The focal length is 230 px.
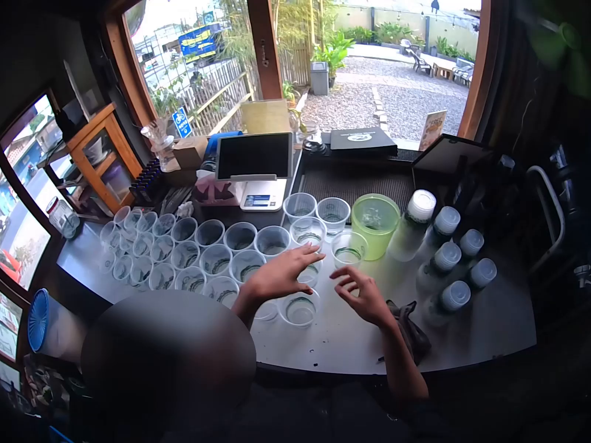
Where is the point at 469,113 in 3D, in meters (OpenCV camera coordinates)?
(0.614, -0.382, 0.561)

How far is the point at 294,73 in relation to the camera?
3.62m

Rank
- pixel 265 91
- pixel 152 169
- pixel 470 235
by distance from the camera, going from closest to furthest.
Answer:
pixel 470 235 → pixel 265 91 → pixel 152 169

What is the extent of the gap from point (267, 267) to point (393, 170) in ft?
2.10

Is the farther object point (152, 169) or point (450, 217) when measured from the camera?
point (152, 169)

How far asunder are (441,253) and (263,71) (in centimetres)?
78.4

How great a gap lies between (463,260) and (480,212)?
177 millimetres

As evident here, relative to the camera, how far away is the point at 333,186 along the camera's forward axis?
0.78 m

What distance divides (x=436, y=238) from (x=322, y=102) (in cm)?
376.5

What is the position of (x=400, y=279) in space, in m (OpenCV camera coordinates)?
(0.289, 0.164, 0.572)

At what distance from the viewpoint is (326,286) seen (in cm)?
54.8

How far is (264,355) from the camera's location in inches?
18.65

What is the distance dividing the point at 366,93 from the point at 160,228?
172.67 inches

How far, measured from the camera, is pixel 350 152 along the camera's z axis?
2.669 ft

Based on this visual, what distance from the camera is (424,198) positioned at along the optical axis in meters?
0.45

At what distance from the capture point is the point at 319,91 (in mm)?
3813

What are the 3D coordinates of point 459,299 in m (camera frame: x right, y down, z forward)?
(0.342, 0.169, 0.367)

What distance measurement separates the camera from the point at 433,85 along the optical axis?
4.17 m

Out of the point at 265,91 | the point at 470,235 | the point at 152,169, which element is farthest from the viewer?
the point at 152,169

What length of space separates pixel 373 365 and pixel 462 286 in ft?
0.88

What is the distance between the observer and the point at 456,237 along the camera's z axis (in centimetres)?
59.8
